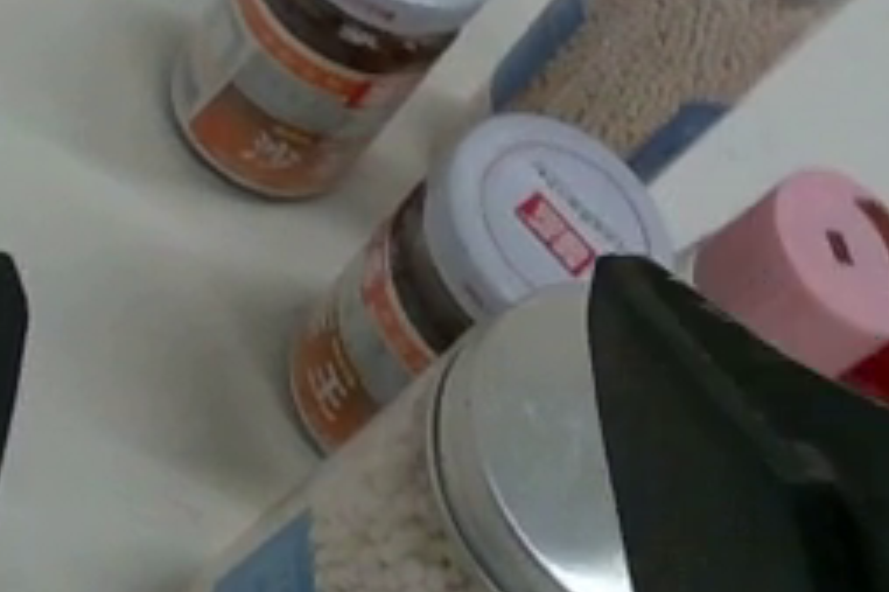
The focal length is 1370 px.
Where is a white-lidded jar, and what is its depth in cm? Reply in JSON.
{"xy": [530, 201], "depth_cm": 30.7}
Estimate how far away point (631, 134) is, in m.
0.373
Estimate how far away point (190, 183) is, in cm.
39.0
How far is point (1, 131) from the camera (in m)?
0.372
